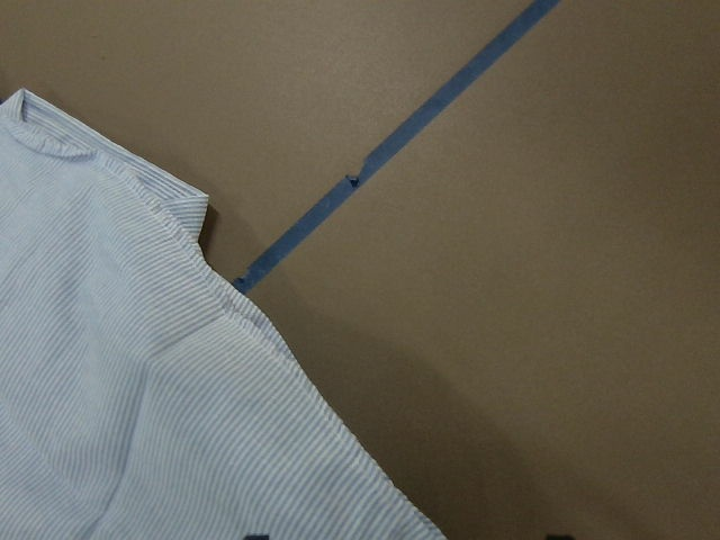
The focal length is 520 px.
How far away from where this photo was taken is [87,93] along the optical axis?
0.321 meters

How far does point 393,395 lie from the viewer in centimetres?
22.2

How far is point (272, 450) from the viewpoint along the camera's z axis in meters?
0.185

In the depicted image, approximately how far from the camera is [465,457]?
0.209 m

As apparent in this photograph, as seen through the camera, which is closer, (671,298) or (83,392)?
(671,298)

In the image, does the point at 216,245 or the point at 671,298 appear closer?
the point at 671,298

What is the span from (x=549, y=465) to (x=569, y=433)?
0.047ft

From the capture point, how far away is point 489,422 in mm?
210

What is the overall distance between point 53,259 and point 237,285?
89mm

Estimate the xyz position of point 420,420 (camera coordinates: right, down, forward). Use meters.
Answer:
(0.024, 0.063, 0.217)

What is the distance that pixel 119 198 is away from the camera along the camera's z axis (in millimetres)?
256

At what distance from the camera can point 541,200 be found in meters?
0.229

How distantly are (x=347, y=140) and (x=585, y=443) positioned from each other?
0.174m

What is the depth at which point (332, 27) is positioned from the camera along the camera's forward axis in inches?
11.23

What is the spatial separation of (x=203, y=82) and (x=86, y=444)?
7.87 inches

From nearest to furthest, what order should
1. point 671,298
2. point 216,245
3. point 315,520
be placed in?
point 315,520 < point 671,298 < point 216,245

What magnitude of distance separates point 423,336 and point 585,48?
15.6 cm

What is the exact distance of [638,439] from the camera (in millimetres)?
196

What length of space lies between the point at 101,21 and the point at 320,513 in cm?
32.8

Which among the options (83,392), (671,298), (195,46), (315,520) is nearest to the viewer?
(315,520)

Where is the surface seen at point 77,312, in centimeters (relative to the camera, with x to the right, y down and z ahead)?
(-13.2, 2.0, 24.2)

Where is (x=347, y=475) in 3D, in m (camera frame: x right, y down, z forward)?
(-0.005, 0.071, 0.178)
